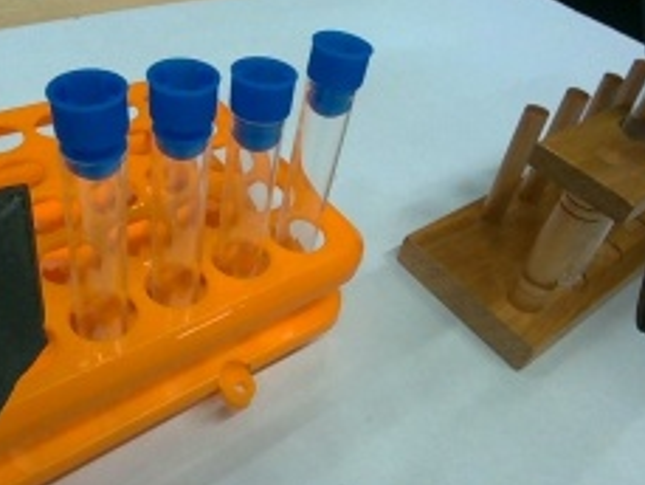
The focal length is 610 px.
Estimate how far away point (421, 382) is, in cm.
22.3
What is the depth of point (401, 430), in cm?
20.6
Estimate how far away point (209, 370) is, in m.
0.189
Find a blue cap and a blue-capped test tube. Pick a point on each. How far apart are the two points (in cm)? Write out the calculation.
Blue cap: at (88, 91), depth ≈ 12.8 cm
Blue-capped test tube: at (184, 80), depth ≈ 14.0 cm
Difference across the image ≈ 1.9 cm
Depth difference = 14.0 - 12.8 = 1.2 cm
Straight-line distance = √(difference across the image² + depth difference²) = √(1.9² + 1.2²) = 2.2 cm
